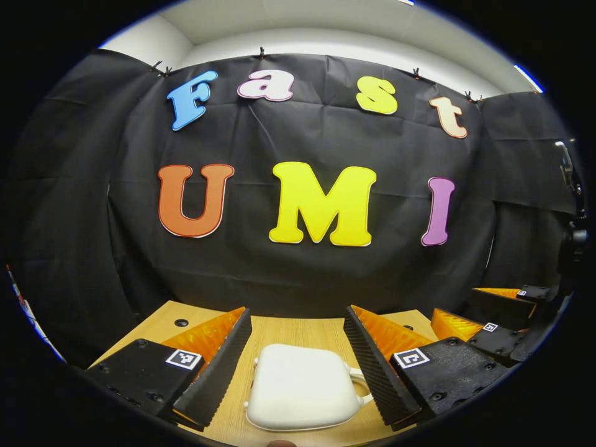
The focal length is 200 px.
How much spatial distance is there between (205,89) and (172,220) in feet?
1.98

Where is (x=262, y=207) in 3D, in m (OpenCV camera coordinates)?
(-0.113, -0.057, 0.613)

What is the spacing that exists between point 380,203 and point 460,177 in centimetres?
44.1

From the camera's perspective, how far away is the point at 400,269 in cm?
66.3

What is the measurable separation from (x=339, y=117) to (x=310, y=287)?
68.8 cm

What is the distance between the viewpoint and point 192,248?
0.62 meters

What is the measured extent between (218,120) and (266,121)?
6.91 inches

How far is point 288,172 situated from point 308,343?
604 millimetres

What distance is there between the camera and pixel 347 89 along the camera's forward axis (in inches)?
22.38

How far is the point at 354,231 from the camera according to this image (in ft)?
2.05

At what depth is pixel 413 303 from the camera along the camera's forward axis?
68.6 cm

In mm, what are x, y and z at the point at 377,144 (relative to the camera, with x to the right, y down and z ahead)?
(278, -314, 601)

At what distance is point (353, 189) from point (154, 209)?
71.4cm

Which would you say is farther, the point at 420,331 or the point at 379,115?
the point at 379,115

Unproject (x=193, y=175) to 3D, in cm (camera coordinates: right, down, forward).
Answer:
(-35.9, -18.8, 59.1)

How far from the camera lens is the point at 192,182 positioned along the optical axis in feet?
1.95

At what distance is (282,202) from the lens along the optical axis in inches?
23.97

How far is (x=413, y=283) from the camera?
0.67 meters

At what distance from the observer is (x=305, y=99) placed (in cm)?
58.1
